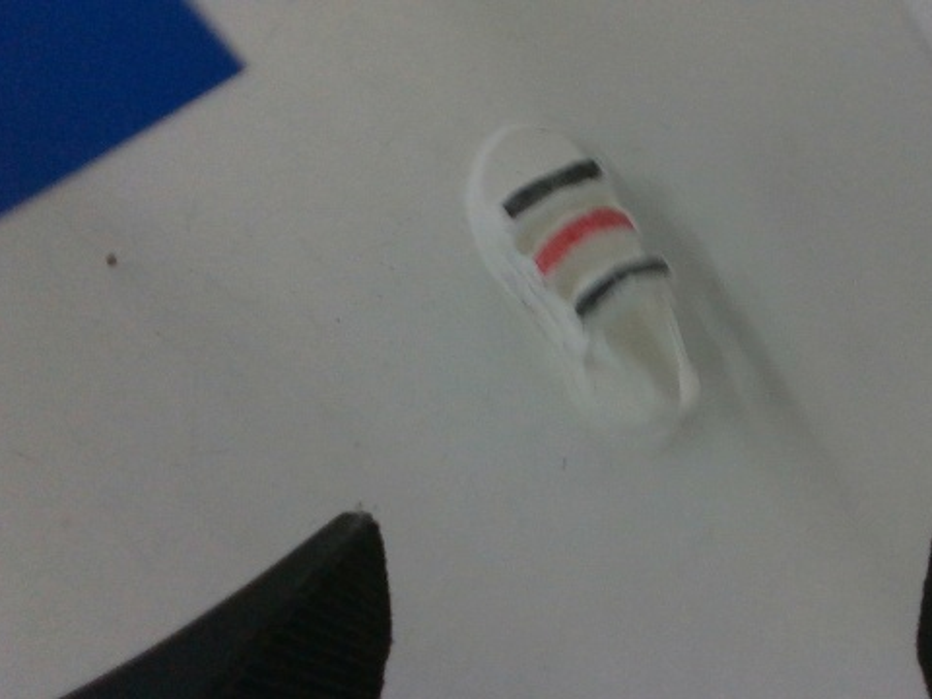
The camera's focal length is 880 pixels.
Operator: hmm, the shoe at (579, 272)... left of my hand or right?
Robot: Left
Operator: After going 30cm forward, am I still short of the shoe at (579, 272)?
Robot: No
